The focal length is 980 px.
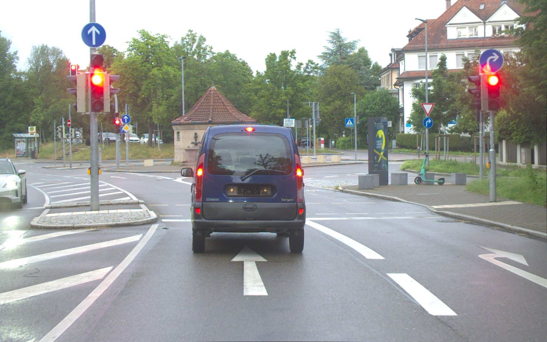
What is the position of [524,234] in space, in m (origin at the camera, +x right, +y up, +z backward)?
(4.45, -1.16, -17.15)

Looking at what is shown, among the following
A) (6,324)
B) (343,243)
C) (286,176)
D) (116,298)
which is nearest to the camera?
(6,324)

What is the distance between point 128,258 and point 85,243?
2636 mm

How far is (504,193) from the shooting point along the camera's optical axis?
26.5 m

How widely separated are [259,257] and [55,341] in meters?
6.09

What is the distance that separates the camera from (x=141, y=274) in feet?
38.7

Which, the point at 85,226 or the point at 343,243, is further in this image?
the point at 85,226

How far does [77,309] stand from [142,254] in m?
4.57

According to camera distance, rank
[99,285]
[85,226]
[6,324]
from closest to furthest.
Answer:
[6,324] → [99,285] → [85,226]

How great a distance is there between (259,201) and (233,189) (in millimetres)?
401

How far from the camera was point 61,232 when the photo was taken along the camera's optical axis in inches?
705

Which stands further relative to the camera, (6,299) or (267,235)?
(267,235)

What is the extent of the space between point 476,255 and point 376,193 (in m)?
15.9

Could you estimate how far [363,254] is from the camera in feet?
46.1

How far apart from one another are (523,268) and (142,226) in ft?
27.0

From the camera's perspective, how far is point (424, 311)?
9202 millimetres

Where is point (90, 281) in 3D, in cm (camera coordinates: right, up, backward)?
(-208, -130, -1120)

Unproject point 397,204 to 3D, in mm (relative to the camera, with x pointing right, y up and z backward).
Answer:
(3292, -963, -25532)

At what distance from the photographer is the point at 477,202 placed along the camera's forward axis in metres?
24.9

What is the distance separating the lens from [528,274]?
11.9 meters

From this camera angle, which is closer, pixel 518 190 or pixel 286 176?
pixel 286 176

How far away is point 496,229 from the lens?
17985mm

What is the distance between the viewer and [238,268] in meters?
12.9
